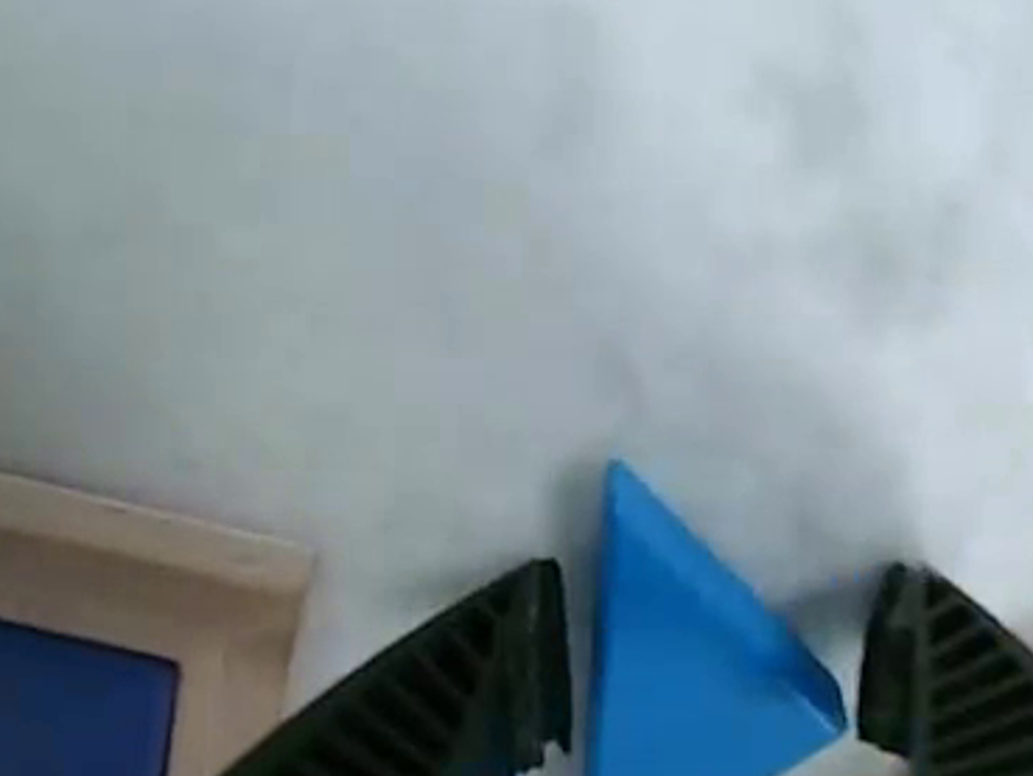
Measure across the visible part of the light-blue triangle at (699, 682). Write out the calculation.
Actual span ≈ 2.4 cm
Edges: (587, 678), (842, 689)
Apparent span = √((842 - 587)² + (689 - 678)²) = 255 px
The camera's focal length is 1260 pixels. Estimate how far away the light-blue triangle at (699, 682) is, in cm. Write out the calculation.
Distance from the camera = focal length × actual span / apparent span = 1260 × 2.4 / 255 = 11.9 cm
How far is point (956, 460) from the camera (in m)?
0.112
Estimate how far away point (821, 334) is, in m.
0.108
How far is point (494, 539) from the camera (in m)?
0.117
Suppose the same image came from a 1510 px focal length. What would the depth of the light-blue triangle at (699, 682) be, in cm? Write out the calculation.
Distance from the camera = focal length × actual span / apparent span = 1510 × 2.4 / 255 = 14.2 cm
